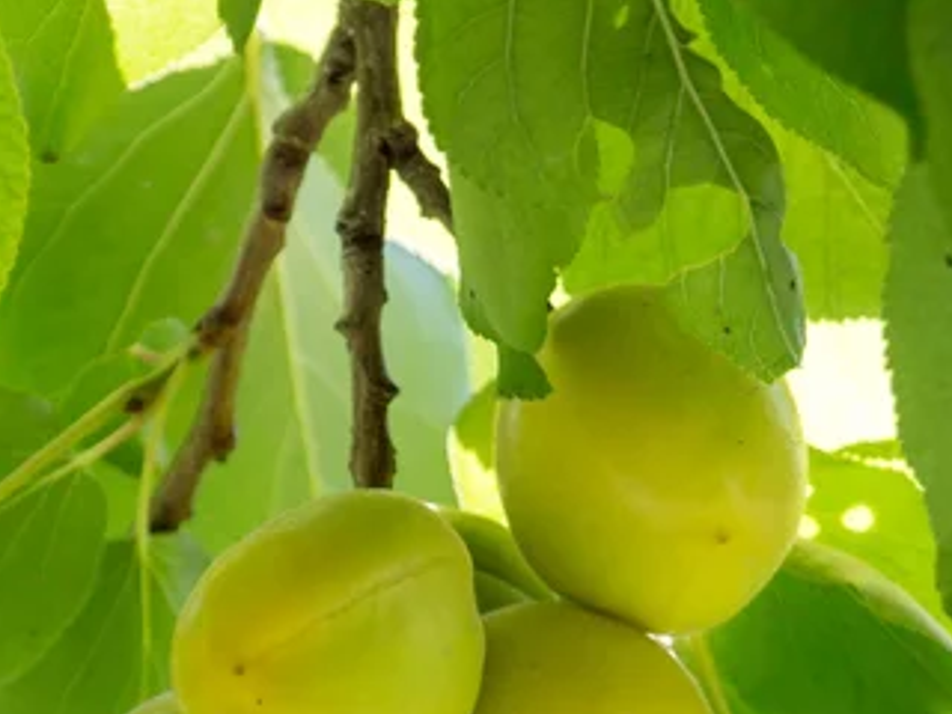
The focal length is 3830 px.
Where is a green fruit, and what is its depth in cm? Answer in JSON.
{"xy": [650, 468], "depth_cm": 43.9}
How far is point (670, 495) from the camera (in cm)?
43.9
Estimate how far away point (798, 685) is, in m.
0.468
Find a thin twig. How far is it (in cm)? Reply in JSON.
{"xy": [254, 278], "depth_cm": 49.8}
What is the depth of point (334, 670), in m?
0.417
